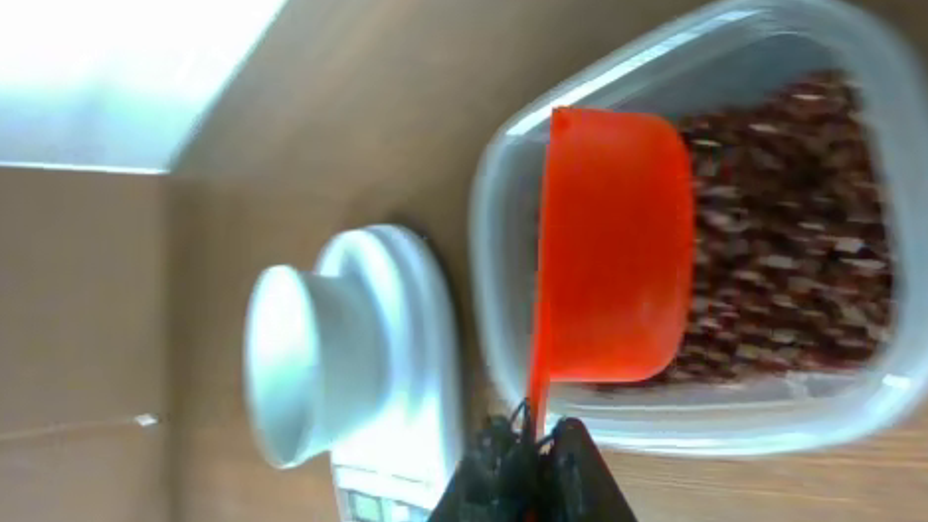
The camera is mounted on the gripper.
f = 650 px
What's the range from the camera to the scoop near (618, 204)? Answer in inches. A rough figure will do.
4 in
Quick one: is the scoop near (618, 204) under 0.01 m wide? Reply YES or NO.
NO
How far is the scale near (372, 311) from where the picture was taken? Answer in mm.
388 mm
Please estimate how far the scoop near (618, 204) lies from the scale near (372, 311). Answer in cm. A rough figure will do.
31 cm
